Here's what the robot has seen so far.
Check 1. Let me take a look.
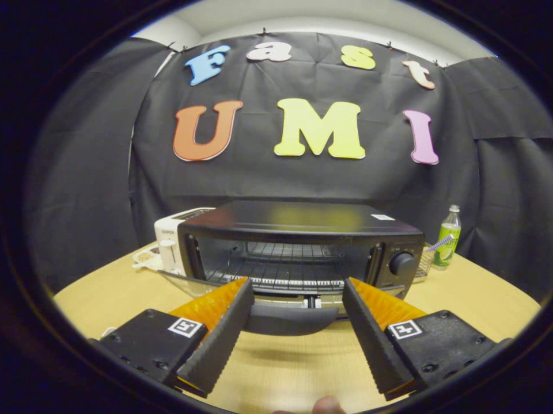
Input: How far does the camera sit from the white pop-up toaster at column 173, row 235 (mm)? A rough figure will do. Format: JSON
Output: {"result_mm": 325}
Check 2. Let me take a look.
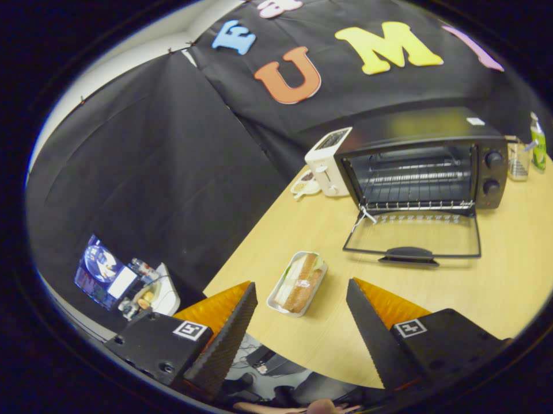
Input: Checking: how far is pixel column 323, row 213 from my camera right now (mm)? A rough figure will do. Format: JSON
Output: {"result_mm": 548}
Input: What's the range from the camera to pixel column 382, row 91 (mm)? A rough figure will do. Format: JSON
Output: {"result_mm": 487}
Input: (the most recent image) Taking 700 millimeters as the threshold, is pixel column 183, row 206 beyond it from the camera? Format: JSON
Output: {"result": true}
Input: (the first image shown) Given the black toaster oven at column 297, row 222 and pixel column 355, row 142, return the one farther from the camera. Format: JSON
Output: {"result": "pixel column 355, row 142"}
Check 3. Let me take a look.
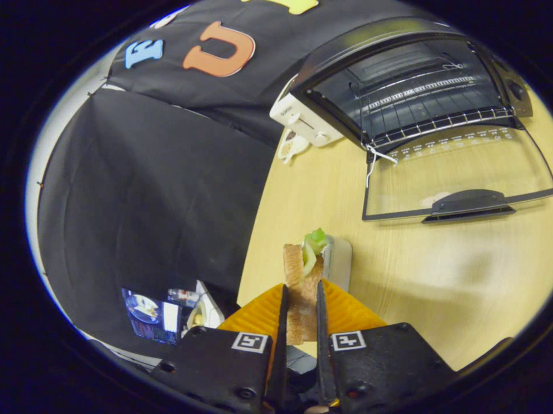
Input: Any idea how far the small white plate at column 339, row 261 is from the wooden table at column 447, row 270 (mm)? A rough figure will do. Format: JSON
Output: {"result_mm": 146}
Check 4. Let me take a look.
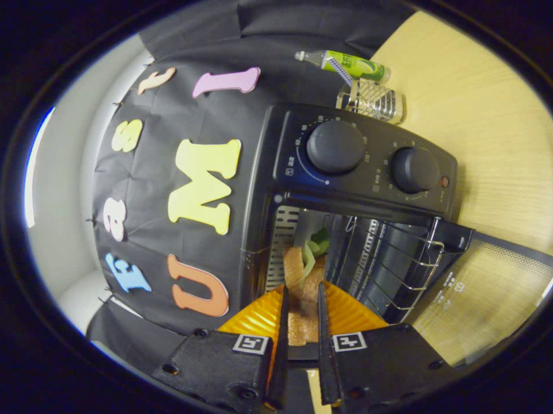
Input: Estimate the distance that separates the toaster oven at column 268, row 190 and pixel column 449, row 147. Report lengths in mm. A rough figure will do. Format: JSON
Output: {"result_mm": 217}
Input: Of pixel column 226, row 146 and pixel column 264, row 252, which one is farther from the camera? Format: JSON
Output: {"result": "pixel column 226, row 146"}
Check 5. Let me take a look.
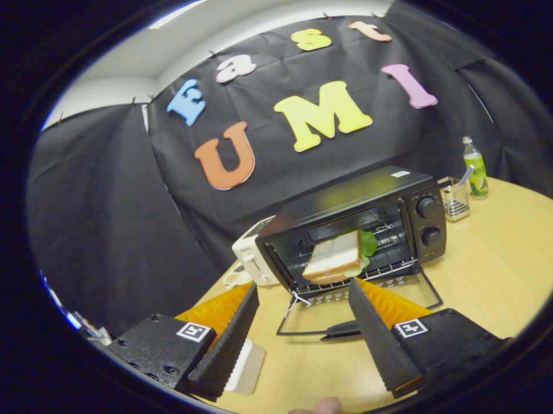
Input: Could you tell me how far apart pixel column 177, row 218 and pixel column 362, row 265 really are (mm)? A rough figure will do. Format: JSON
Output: {"result_mm": 952}
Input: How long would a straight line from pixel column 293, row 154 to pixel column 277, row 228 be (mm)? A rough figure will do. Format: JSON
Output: {"result_mm": 507}
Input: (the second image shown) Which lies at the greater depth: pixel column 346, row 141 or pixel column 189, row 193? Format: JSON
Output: {"result": "pixel column 189, row 193"}
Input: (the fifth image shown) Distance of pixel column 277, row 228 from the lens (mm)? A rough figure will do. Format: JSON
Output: {"result_mm": 332}
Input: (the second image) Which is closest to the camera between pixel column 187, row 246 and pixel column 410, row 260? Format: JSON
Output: {"result": "pixel column 410, row 260"}
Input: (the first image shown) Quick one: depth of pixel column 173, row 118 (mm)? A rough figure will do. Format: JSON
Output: {"result_mm": 697}
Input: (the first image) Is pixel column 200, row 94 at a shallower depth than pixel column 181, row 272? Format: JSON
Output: {"result": false}
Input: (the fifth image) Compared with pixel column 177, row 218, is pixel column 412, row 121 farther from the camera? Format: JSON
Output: {"result": false}
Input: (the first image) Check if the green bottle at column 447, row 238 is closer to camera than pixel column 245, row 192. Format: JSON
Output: {"result": true}
